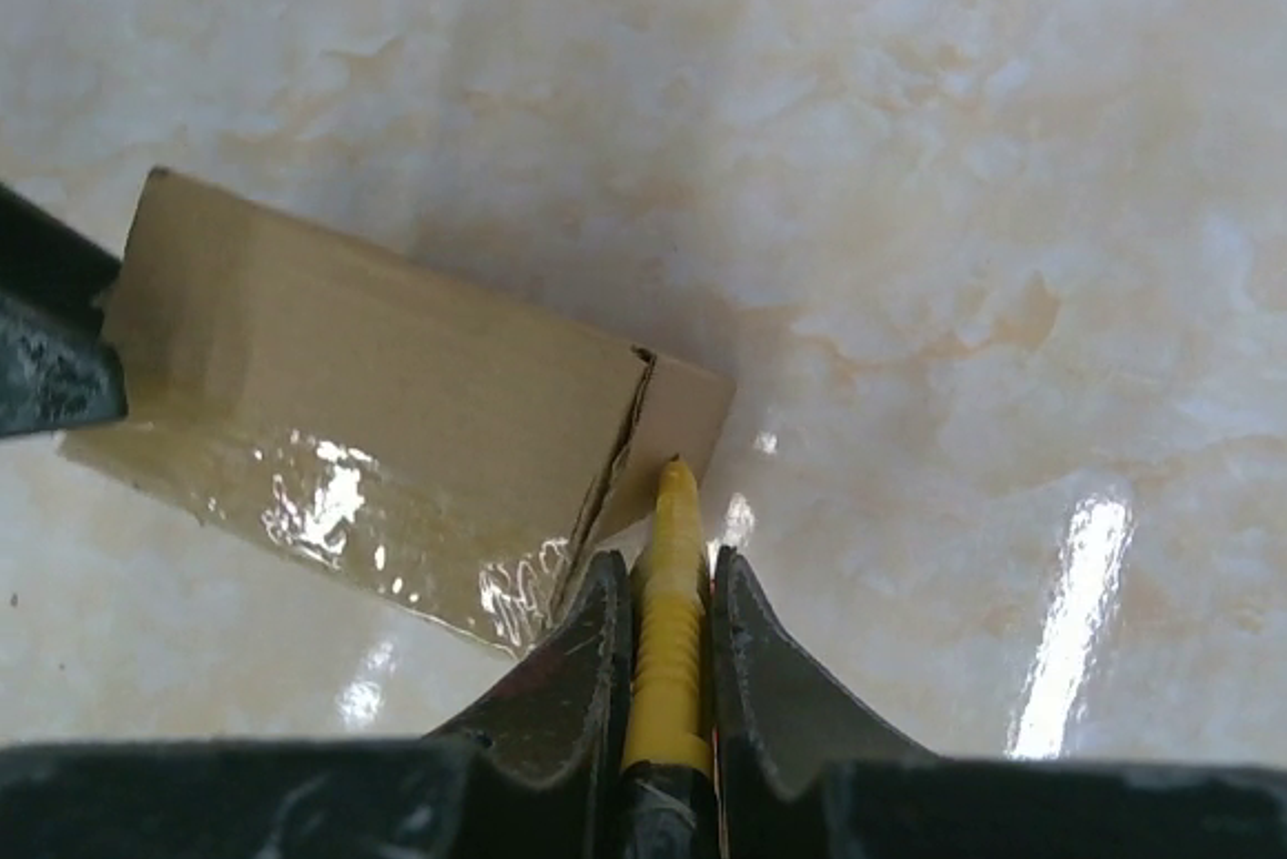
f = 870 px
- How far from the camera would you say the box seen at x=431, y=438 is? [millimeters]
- 156 millimeters
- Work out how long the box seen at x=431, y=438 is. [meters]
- 0.111 meters
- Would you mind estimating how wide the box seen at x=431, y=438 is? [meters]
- 0.058 meters
